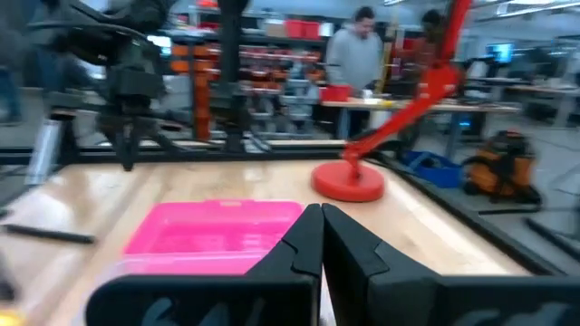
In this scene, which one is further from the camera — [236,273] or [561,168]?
[561,168]

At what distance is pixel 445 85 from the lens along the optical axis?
0.37 metres

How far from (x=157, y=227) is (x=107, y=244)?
0.06 m

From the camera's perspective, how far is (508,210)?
2189 millimetres

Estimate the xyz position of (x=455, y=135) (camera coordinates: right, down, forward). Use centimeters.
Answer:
(152.8, -26.6, 272.1)

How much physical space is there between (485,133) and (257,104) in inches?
110.22

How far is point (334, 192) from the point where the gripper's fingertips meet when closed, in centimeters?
41.0

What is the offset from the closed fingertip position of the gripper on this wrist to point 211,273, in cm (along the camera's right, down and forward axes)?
(-9.2, 9.4, 19.2)

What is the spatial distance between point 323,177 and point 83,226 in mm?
378

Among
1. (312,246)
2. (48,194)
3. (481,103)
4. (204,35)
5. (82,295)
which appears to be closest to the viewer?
(312,246)

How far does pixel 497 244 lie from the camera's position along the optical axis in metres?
0.41

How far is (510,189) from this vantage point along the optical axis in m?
2.29

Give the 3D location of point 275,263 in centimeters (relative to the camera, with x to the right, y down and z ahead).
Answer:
(-0.3, 2.1, 6.2)

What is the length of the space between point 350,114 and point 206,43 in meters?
1.21

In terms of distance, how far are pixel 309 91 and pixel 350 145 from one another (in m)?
1.59

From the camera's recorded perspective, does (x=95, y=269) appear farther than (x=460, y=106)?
No

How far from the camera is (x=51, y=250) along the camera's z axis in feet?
1.14

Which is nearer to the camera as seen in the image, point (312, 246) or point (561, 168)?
point (312, 246)

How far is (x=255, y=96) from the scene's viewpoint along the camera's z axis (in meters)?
2.06

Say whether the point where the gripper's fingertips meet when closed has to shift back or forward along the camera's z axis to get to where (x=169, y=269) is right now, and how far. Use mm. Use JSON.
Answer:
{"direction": "forward", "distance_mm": 187}

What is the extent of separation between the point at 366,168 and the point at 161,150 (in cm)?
44.4

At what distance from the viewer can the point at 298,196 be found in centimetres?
52.1

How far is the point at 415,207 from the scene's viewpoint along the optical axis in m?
0.50

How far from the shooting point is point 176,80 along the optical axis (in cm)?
227.4

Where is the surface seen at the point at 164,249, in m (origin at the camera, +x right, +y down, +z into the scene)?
(-0.155, 0.105, 0.357)

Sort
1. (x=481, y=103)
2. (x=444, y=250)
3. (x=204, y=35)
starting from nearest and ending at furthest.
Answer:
(x=444, y=250) → (x=204, y=35) → (x=481, y=103)

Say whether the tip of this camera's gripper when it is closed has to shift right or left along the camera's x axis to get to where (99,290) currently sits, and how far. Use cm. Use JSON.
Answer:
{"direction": "left", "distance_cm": 3.4}
